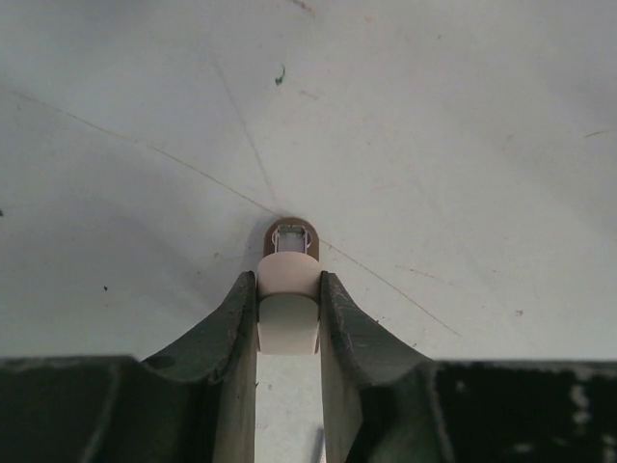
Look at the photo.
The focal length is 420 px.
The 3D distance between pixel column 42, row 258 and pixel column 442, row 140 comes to 22 cm.
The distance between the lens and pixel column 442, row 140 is 24 cm.
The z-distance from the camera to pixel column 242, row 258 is 21 cm.
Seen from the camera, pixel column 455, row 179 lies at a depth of 23 cm.
